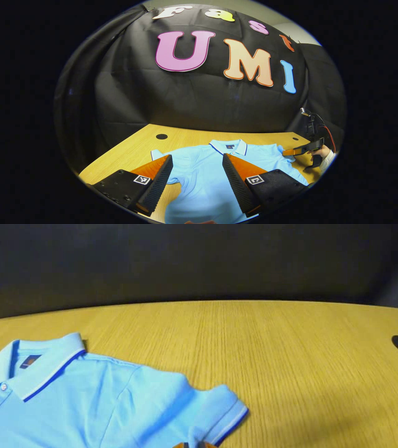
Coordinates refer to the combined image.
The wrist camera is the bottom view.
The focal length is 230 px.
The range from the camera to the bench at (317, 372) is 21.1 cm.
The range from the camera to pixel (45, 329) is 32.9 cm.
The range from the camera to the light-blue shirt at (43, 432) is 14.8 cm.
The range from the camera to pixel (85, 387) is 20.2 cm.
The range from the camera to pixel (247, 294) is 37.4 cm.
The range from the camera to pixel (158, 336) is 28.6 cm.
